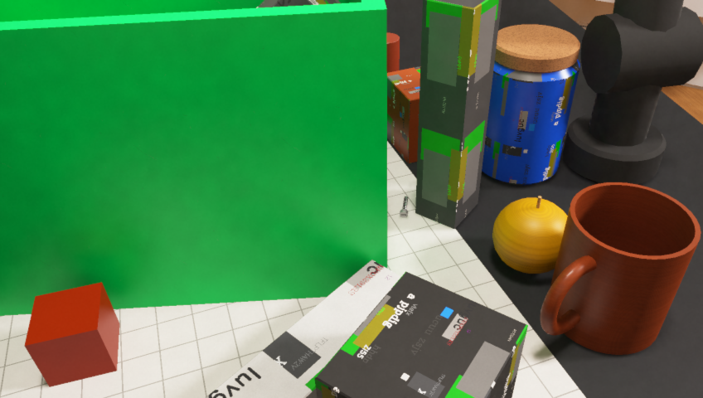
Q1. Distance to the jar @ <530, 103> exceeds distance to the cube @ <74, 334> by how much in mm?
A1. 123mm.

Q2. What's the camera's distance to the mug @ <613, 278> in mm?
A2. 352mm.

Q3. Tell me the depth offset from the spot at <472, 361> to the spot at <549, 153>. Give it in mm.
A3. 242mm.

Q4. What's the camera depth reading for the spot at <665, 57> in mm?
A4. 471mm.

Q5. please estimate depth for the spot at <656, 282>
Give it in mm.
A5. 347mm.

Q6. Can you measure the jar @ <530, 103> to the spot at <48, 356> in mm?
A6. 410mm.

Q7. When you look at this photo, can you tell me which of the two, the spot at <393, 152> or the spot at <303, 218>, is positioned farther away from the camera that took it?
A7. The spot at <393, 152>.

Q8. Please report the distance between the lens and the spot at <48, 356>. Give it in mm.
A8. 371mm.

